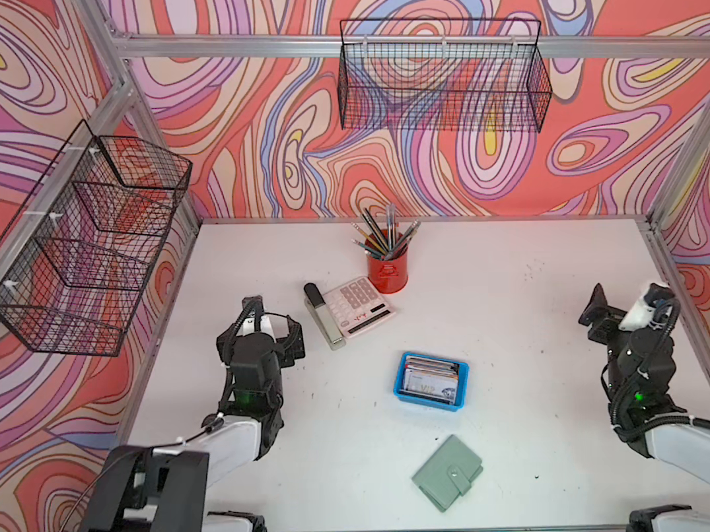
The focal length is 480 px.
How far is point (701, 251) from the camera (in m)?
1.109
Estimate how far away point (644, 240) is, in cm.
121.8
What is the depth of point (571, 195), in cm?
124.3
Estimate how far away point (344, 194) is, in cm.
122.7
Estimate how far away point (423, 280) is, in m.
1.120
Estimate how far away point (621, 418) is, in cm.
68.0
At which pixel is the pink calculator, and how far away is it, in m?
(356, 307), 1.040 m
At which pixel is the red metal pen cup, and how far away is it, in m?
(388, 276), 1.052 m
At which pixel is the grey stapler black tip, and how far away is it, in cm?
(310, 289), 103.7 cm
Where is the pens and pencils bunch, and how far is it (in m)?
(391, 243), 1.065 m
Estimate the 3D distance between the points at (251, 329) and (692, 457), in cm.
62.5
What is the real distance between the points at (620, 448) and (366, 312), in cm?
54.2
